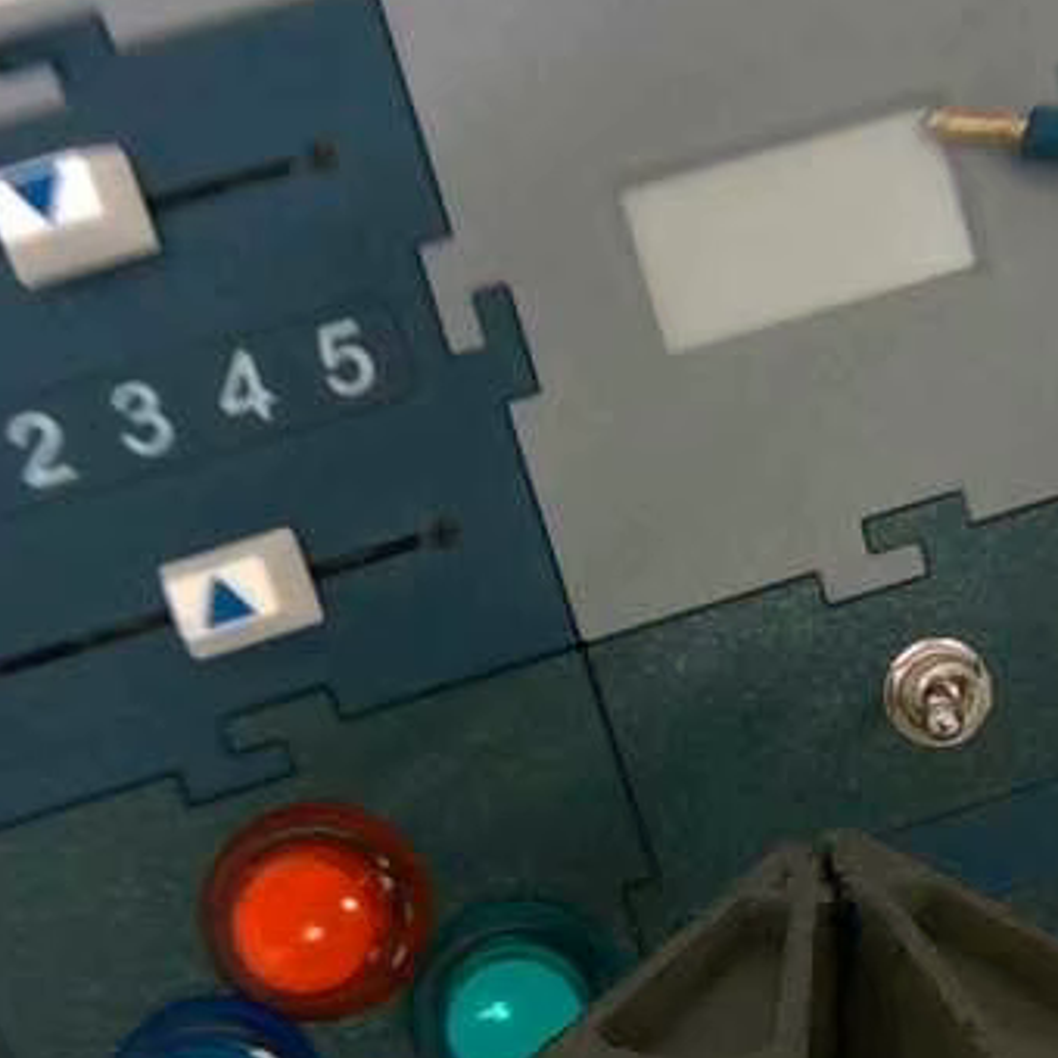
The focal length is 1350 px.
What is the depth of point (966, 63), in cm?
20.0
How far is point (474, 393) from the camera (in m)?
0.20
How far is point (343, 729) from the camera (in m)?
0.20
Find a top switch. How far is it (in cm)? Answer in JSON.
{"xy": [63, 200], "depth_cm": 17.4}
